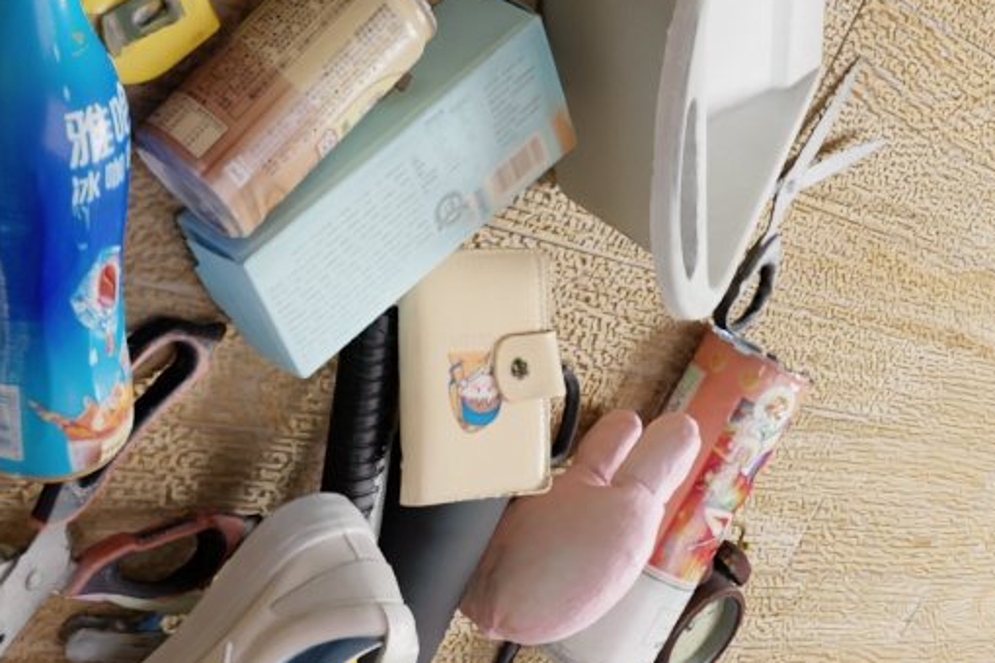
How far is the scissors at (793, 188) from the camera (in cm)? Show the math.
Edge pixels: (859, 60), (714, 328)
Actual size across the line of sight ≈ 17.1 cm
Size in pixels = √((859 − 714)² + (328 − 60)²) = 305 px
Focal length ≈ 1790 px
Distance = focal length × actual size / size in pixels = 1790 × 17.1 / 305 = 100.4 cm
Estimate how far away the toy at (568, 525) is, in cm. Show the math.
Edge pixels: (635, 411), (520, 644)
Actual size across the line of sight ≈ 13.8 cm
Size in pixels = √((635 − 520)² + (644 − 411)²) = 260 px
Distance = focal length × actual size / size in pixels = 1790 × 13.8 / 260 = 95.0 cm
